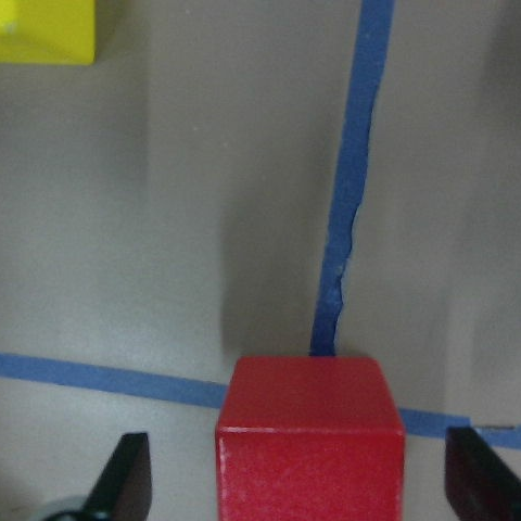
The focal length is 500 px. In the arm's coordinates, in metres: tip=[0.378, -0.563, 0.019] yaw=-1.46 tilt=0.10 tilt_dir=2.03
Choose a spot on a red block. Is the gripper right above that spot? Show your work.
Red block: pixel (312, 431)
Where the gripper would land: (294, 442)
Error right in the picture ≈ 0.005 m
Error up in the picture ≈ 0.017 m
Picture right, in the arm's axes = (cos(yaw), sin(yaw)) = (cos(-1.46), sin(-1.46)) = (0.111, -0.994)
Picture up, in the arm's axes = (-sin(yaw), cos(yaw)) = (0.994, 0.111)
Move = error right × picture right + error up × picture up = 0.005 × (0.111, -0.994) + 0.017 × (0.994, 0.111) = (0.017, -0.003) m
Target = tip + move = (0.378, -0.563) + (0.017, -0.003) = (0.395, -0.566) m
Length of the move = √(0.017² + (-0.003)²) = 0.017 m
Lined up (within 0.02 m)? 0.017 < 0.02, so yes
